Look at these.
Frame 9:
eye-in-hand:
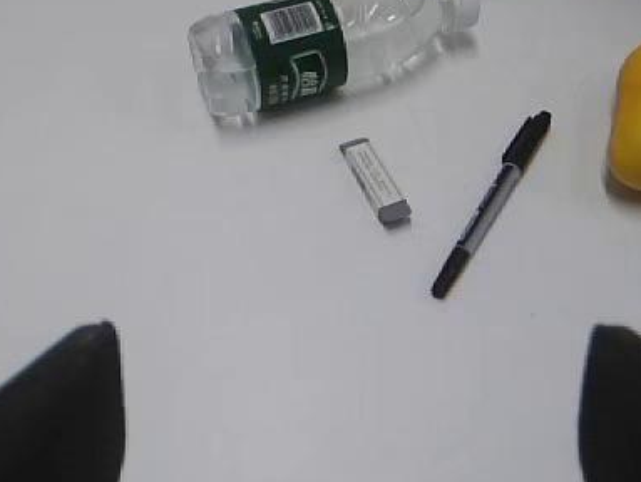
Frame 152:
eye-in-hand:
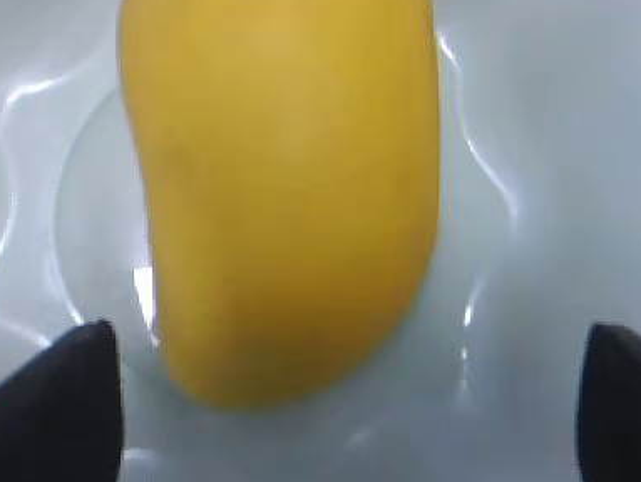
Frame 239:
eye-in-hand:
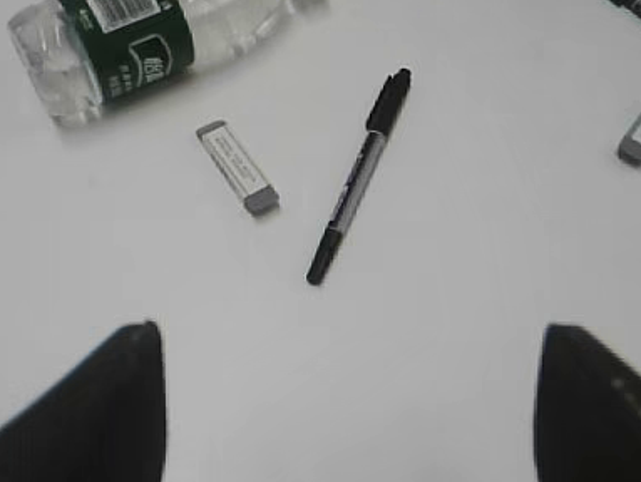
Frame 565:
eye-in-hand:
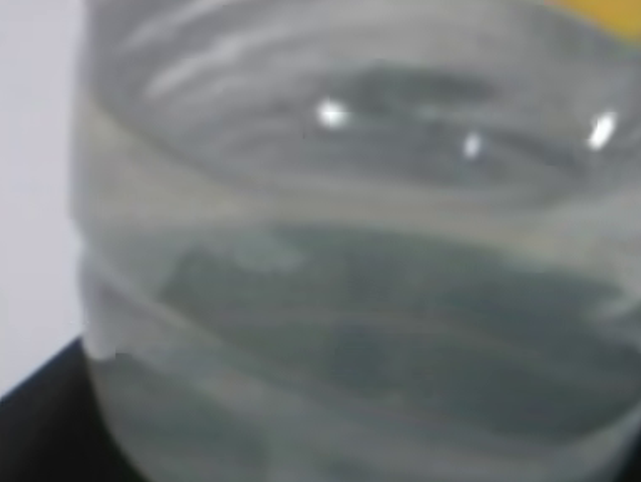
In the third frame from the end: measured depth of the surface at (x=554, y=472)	18.8 centimetres
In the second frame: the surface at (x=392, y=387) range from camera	18.5 centimetres
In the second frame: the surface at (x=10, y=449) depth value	8.8 centimetres
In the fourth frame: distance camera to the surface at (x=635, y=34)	29.8 centimetres
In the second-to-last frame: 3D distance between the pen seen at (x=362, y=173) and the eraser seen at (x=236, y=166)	6.4 centimetres
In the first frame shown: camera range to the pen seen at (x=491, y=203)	42.9 centimetres
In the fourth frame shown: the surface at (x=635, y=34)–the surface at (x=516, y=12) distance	4.4 centimetres
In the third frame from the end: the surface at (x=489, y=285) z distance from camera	18.9 centimetres
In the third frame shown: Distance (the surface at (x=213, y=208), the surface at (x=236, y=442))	11.7 centimetres
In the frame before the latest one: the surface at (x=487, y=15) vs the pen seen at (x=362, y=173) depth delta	6.8 centimetres
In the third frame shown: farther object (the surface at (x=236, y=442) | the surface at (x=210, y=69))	the surface at (x=210, y=69)
